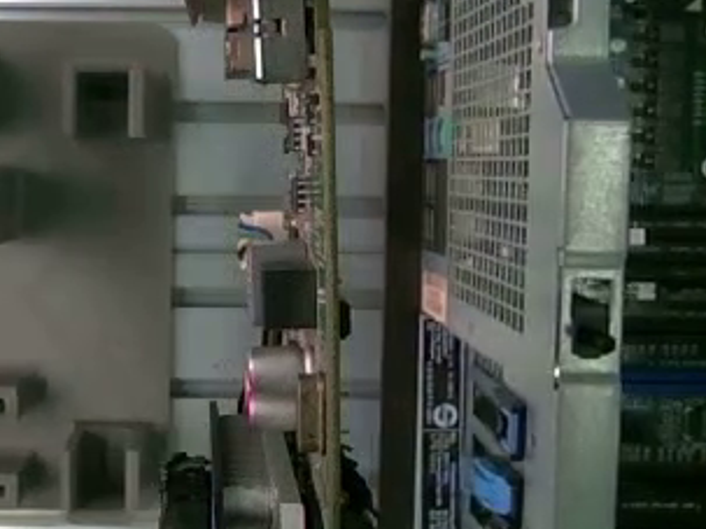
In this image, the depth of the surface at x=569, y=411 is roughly 24.0 cm.
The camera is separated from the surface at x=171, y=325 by 38.8 cm.
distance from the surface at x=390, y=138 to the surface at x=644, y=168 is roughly 10.5 cm
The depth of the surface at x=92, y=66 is 33.5 cm.
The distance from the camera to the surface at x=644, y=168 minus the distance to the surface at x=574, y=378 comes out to 15.3 cm.
